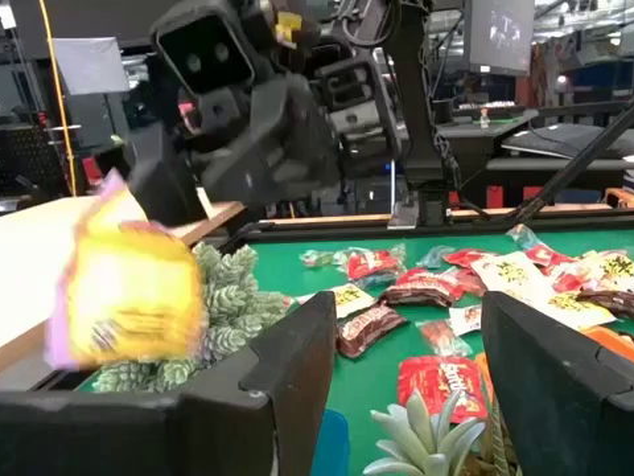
Question: Tell me the distance from the viewpoint to the spot at pixel 489,435. No need to be exact.
Answer: Depth: 0.21 meters.

Question: I'm trying to tell which is farther from the camera, the spot at pixel 355,429 or the spot at pixel 403,316.
Answer: The spot at pixel 403,316 is further.

Question: Tell me how far into the scene the spot at pixel 45,189 sits, measured from the camera. No need to be exact.
Answer: The camera is 2.25 meters from the spot at pixel 45,189.

Question: is the spot at pixel 525,292 nearer to camera compared to the spot at pixel 97,52
Answer: yep

